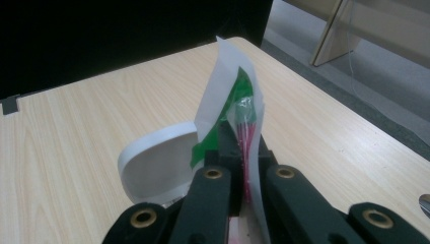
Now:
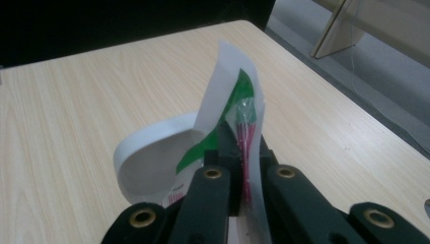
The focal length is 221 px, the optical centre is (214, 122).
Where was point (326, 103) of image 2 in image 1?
[318, 108]
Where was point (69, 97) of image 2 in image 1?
[79, 118]
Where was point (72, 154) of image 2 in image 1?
[83, 169]
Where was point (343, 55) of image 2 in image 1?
[341, 61]
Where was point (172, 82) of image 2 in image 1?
[172, 99]
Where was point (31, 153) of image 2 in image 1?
[47, 170]
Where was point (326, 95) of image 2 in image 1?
[318, 101]
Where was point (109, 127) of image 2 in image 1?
[115, 143]
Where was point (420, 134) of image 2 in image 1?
[427, 134]
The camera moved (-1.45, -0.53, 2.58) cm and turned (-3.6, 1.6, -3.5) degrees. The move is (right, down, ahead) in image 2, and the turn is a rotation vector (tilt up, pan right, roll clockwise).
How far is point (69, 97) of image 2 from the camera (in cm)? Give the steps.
Same point in image 1: (79, 118)
Lens distortion: small
Without the rotation = (79, 118) rotated by (3.6, -1.6, 3.5) degrees = (71, 95)
Parallax in x = 71 − 69 = 2 px, too small to triangulate
Estimated depth ≈ 34.7 cm
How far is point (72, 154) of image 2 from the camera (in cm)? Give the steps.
Same point in image 1: (83, 169)
Lens distortion: small
Without the rotation = (83, 169) rotated by (3.6, -1.6, 3.5) degrees = (74, 147)
Parallax in y = 147 − 154 = -7 px, too small to triangulate
Estimated depth ≈ 28.9 cm
